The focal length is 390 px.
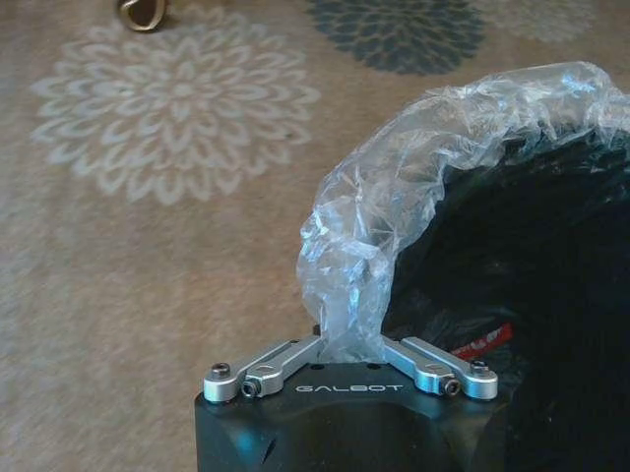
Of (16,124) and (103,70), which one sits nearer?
(16,124)

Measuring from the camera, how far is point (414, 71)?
2.419ft

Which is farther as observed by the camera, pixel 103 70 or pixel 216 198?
pixel 103 70

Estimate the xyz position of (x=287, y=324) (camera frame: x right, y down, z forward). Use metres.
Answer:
(-0.037, 0.108, 0.500)

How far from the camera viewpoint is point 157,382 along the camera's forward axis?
0.45 metres

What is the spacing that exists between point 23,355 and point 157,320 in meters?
0.15

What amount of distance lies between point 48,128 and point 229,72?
300 mm

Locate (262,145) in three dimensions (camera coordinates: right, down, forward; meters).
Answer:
(-0.086, -0.154, 0.619)

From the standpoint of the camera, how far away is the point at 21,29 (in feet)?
2.19

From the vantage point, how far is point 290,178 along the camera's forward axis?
598mm

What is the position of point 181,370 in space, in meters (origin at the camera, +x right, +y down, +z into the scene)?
(-0.161, 0.154, 0.461)

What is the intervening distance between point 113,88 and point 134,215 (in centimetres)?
25.1

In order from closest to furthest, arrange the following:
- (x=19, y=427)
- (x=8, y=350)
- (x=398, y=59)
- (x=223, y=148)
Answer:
1. (x=19, y=427)
2. (x=8, y=350)
3. (x=223, y=148)
4. (x=398, y=59)

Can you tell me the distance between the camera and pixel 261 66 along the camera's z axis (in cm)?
69.5

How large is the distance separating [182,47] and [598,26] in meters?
0.91

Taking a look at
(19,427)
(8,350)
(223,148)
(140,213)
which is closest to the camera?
(19,427)

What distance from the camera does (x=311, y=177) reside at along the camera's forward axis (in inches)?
23.76

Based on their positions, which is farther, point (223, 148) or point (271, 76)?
point (271, 76)

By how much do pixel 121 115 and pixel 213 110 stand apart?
0.468ft

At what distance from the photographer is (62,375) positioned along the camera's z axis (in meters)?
0.44

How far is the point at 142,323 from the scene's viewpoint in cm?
47.9

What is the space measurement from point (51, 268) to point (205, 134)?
29.0cm

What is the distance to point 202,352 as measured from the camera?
47.2cm
